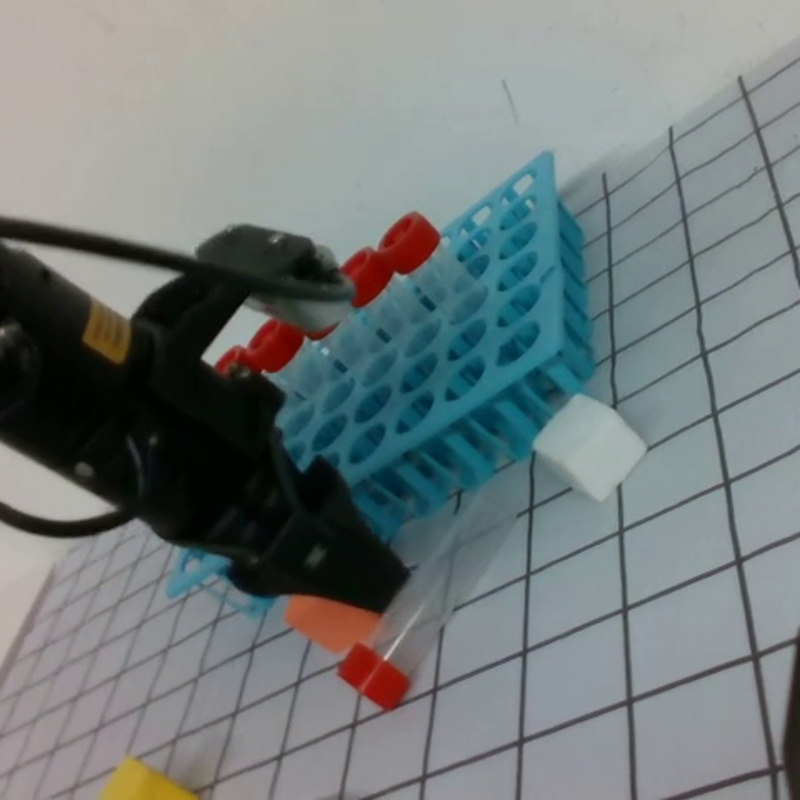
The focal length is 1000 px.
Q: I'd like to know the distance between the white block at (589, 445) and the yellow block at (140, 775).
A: approximately 25.4cm
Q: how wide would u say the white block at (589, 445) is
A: approximately 3.9cm
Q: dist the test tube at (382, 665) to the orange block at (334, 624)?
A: approximately 5.1cm
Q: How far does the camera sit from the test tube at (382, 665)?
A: approximately 41.8cm
